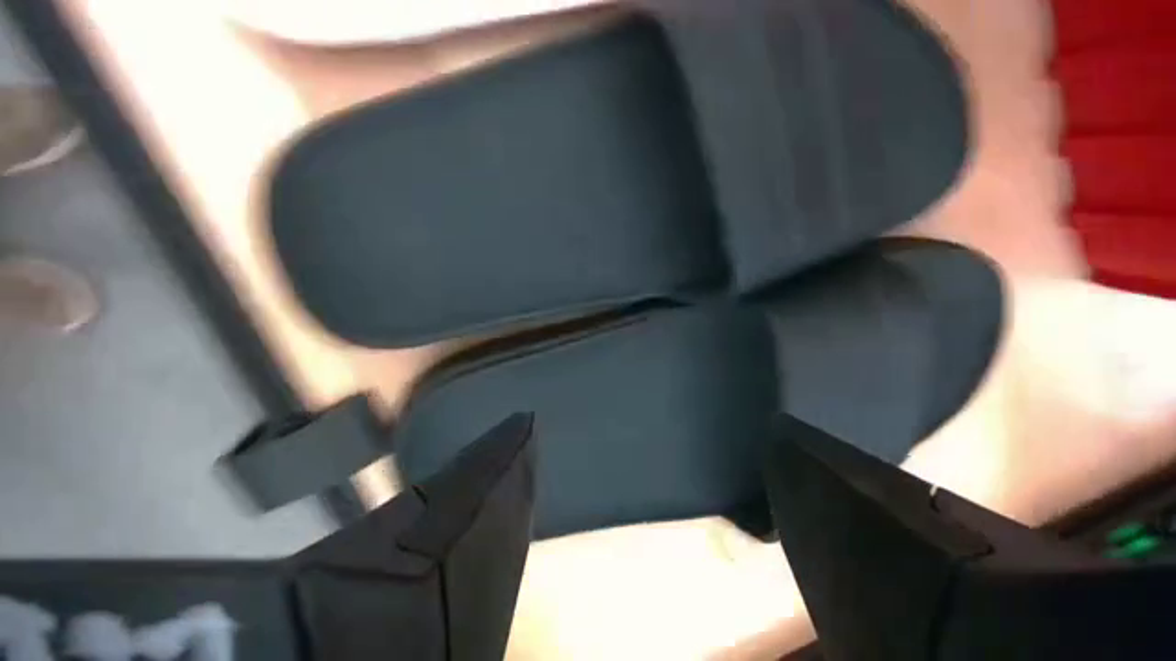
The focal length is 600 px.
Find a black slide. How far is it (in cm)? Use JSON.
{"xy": [664, 158], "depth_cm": 18.6}
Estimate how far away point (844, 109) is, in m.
0.190
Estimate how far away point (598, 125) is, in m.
0.180
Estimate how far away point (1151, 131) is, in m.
0.199
